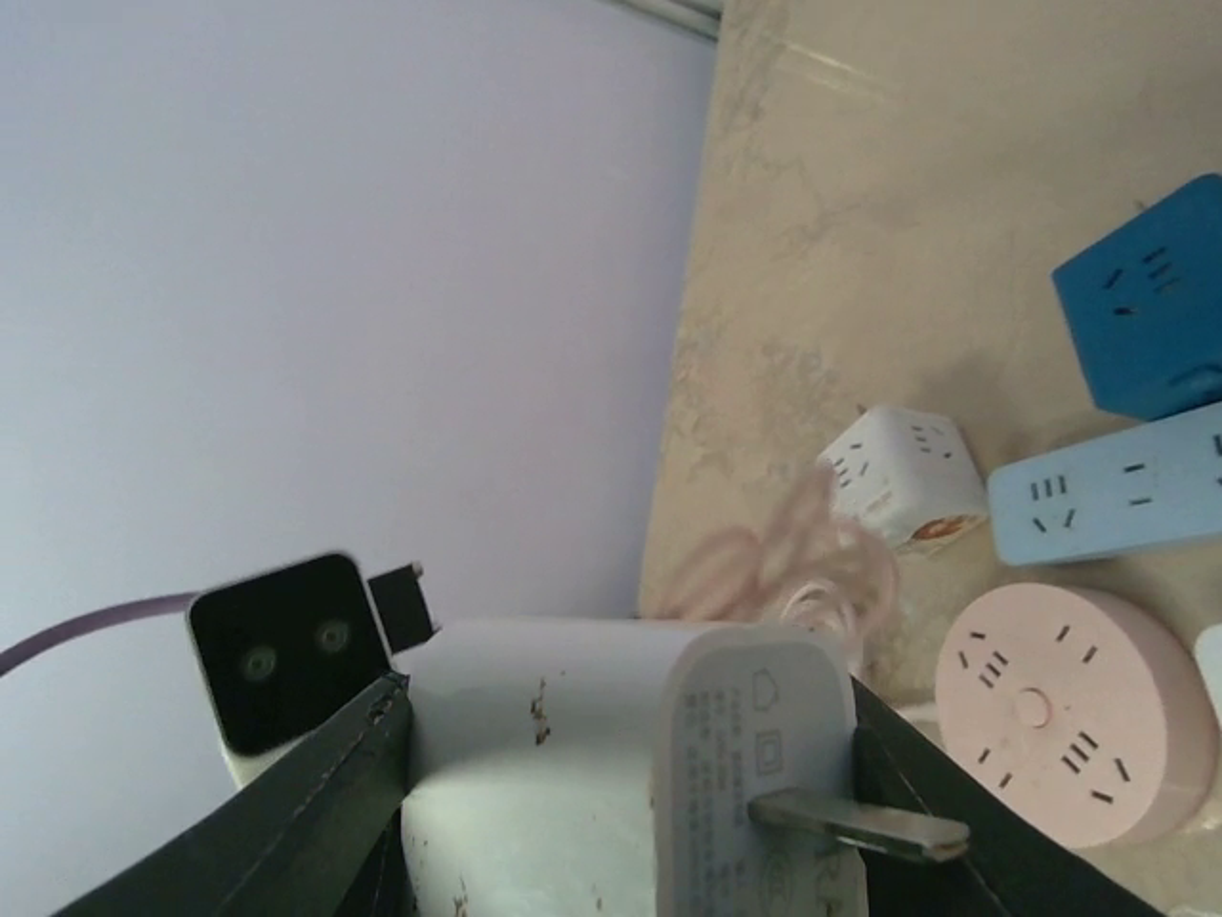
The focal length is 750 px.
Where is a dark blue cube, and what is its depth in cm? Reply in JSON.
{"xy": [1146, 297], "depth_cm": 24.8}
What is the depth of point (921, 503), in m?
0.341
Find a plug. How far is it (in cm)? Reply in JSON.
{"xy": [755, 774], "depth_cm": 6.7}
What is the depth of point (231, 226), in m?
0.598
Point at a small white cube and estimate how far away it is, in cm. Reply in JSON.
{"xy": [904, 469], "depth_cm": 34.6}
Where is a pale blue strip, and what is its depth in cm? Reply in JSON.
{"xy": [1117, 488], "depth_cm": 28.1}
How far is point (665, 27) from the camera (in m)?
0.729
